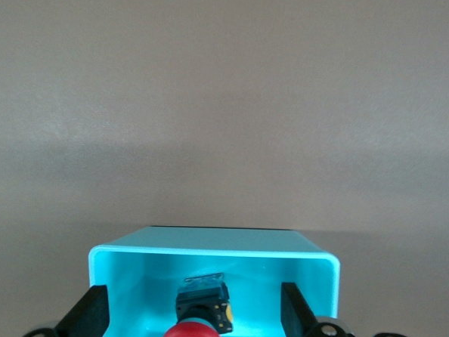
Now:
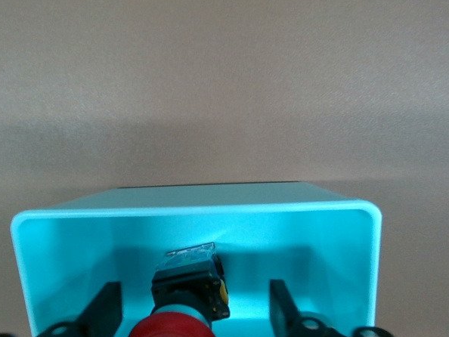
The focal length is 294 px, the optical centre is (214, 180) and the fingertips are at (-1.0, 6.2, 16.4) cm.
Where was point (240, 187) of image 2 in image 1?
[246, 231]
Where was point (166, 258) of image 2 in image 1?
[185, 283]
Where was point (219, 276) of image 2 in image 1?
[226, 300]
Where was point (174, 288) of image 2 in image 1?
[192, 306]
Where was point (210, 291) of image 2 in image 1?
[219, 310]
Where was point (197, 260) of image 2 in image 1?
[210, 286]
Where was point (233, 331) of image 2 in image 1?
out of view
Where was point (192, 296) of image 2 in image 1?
[206, 313]
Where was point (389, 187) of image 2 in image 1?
[359, 239]
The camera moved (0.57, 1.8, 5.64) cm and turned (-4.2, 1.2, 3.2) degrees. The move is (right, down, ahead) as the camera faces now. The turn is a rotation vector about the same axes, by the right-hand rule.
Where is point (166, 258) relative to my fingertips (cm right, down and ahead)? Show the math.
Same point in image 1: (185, 283)
Lens distortion: small
Without the rotation = (185, 283) rotated by (4.2, -1.2, -3.2) degrees = (185, 261)
Shift in x = 185 - 166 = 19 px
Pixels from centre = 185 - 214 = -29 px
Depth = (focal length · move right - pixels from centre · move ahead) / shift = (294 · 0.57 - (-29) · 5.64) / 19 = (167.58 - (-163.56)) / 19 = 331.14 / 19 = 17.4 cm
Right of the camera = (x - centre x) · depth / focal length = (166 - 214) · 17.4 / 294 = -2.8 cm
Down from the camera = (y - centre y) · depth / focal length = (258 - 180) · 17.4 / 294 = 4.6 cm
From the fingertips = (right, down, depth) - fingertips = (-2.8, 4.6, 17.4) - (-1.0, 6.2, 16.4) = (-1.8, -1.6, 1.0) cm
Would the fingertips close on that exact spot? maybe
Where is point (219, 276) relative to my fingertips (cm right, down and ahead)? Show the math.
Same point in image 1: (226, 300)
Lens distortion: small
Without the rotation = (226, 300) rotated by (4.2, -1.2, -3.2) degrees = (226, 275)
Shift in x = 226 - 219 = 7 px, too small to triangulate
Estimated depth ≈ 15.8 cm
Right of the camera = (x - centre x) · depth / focal length = (219 - 214) · 15.8 / 294 = 0.3 cm
Down from the camera = (y - centre y) · depth / focal length = (276 - 180) · 15.8 / 294 = 5.2 cm
From the fingertips = (right, down, depth) - fingertips = (0.3, 5.2, 15.8) - (-1.0, 6.2, 16.4) = (1.3, -1.0, -0.6) cm
Would the fingertips close on that exact spot? maybe
